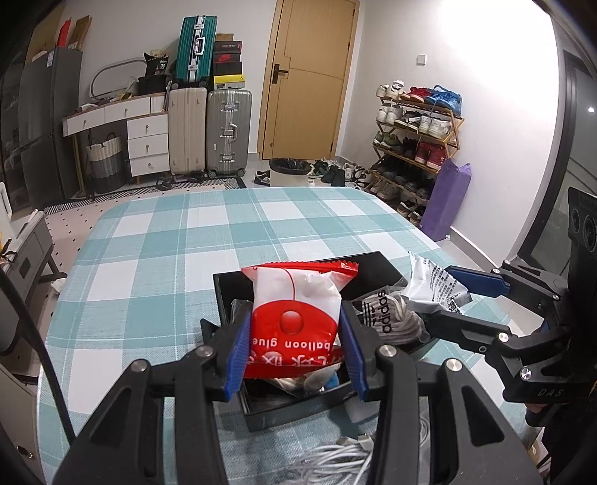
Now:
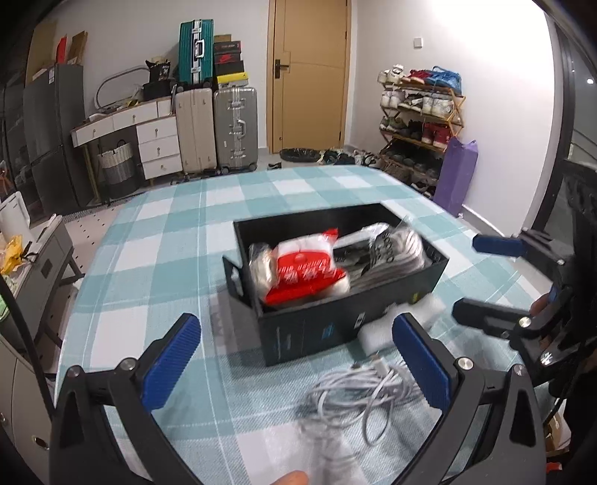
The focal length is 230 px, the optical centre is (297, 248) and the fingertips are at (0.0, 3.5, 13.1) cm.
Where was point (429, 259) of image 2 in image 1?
[427, 332]
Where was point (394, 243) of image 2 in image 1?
[391, 307]
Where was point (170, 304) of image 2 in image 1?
[146, 351]
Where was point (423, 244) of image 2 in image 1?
[423, 320]
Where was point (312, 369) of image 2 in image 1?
[296, 435]
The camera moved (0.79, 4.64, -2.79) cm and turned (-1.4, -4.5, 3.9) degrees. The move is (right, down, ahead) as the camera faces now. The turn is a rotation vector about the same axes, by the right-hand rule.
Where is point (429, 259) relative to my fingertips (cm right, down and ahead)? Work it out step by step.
Same point in image 1: (427, 332)
Lens distortion: too large to triangulate
Estimated depth ≈ 19.7 cm
Right of the camera ≈ 12.8 cm
Down from the camera ≈ 1.1 cm
From the fingertips = (right, down, depth) - fingertips = (12.8, 1.1, 19.7) - (0.0, 3.5, 13.1) = (12.8, -2.4, 6.6) cm
Would the fingertips close on that exact spot? no
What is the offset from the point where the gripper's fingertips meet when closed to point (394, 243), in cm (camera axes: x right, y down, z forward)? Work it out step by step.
Same point in image 1: (391, 307)
Lens distortion: too large to triangulate
Estimated depth ≈ 20.7 cm
Right of the camera ≈ 9.3 cm
Down from the camera ≈ -0.5 cm
From the fingertips = (right, down, depth) - fingertips = (9.3, -0.5, 20.7) - (0.0, 3.5, 13.1) = (9.3, -4.0, 7.6) cm
Would the fingertips close on that exact spot? no
